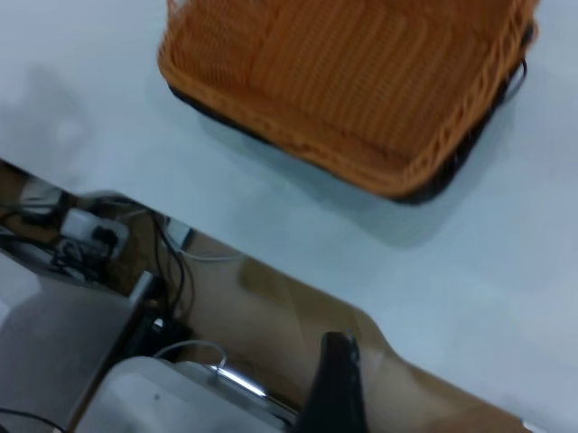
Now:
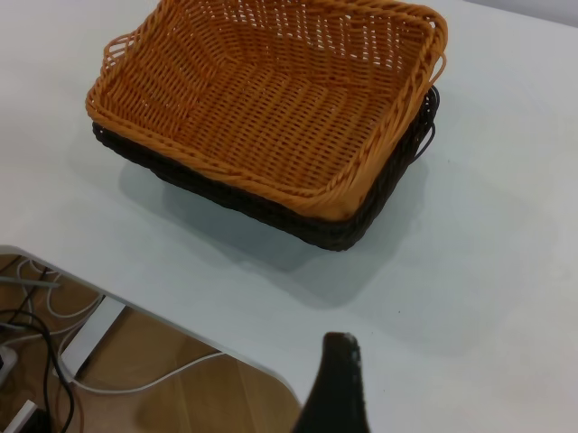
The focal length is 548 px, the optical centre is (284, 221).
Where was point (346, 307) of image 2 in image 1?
[426, 246]
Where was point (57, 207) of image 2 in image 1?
[146, 149]
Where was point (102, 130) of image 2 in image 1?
[177, 90]
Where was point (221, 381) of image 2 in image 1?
hidden
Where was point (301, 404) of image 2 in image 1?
[384, 339]
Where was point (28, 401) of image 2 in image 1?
[145, 272]
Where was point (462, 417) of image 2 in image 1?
[537, 352]
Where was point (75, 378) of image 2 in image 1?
[181, 248]
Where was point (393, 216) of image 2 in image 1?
[476, 145]
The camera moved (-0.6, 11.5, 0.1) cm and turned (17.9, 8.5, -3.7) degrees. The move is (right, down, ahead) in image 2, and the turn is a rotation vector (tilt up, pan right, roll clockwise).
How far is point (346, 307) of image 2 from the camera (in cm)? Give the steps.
Same point in image 1: (426, 246)
Lens distortion: small
Corrected for the turn = (426, 246) rotated by (-17.9, -8.5, 3.7) degrees = (340, 430)
Disparity in y = 430 − 307 = 123 px
Pixels from centre = 430 − 221 = 209 px
Depth = (focal length × move down − pixels from centre × move ahead) / disparity = (548 × 11.5 − 209 × 0.1) / 123 = (6302 − 20.9) / 123 = 6281.1 / 123 = 51.1 cm
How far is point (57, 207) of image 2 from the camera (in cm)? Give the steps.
Same point in image 1: (146, 149)
Lens distortion: small
Corrected for the turn = (146, 149) rotated by (-17.9, -8.5, 3.7) degrees = (54, 311)
Disparity in y = 311 − 207 = 104 px
Pixels from centre = 311 − 221 = 90 px
Depth = (focal length × move down − pixels from centre × move ahead) / disparity = (548 × 11.5 − 90 × 0.1) / 104 = (6302 − 9) / 104 = 6293 / 104 = 60.5 cm
